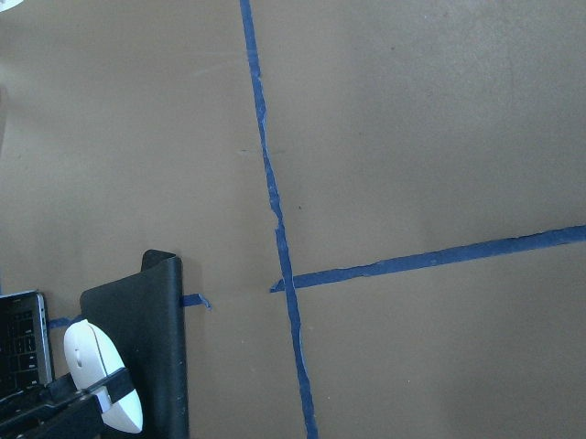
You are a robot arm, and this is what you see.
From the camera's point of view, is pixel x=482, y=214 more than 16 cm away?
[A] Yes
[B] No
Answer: A
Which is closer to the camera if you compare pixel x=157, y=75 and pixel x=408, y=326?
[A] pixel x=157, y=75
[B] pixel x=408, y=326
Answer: B
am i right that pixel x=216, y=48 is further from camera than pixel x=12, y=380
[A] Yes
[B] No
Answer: B
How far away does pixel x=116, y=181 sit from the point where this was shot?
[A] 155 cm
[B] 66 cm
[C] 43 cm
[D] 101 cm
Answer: C
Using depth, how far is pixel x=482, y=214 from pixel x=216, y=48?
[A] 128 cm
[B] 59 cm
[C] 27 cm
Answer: C
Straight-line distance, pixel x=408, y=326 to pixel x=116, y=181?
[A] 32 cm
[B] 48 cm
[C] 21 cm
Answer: A
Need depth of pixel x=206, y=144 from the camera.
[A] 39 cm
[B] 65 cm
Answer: A
